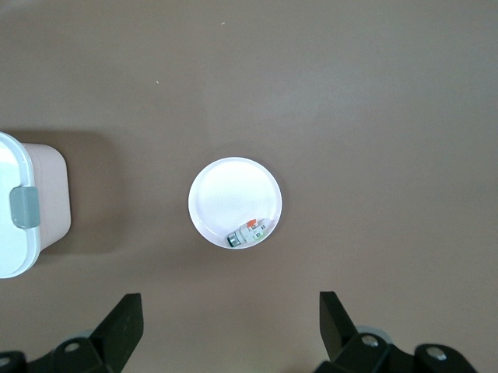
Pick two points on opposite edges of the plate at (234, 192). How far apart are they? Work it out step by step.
Physical size ≈ 18.6 cm
Opposite edges: (188, 203), (282, 203)
Size in pixels = 282 - 188 = 94 px
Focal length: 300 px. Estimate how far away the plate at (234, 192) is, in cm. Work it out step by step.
Distance = focal length * physical size / size in pixels = 300 * 18.6 / 94 = 59.4 cm
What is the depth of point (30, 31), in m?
0.57
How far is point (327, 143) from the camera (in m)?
0.59
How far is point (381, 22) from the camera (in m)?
0.56
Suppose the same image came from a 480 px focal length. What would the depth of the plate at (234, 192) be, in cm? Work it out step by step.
Distance = focal length * physical size / size in pixels = 480 * 18.6 / 94 = 95.0 cm
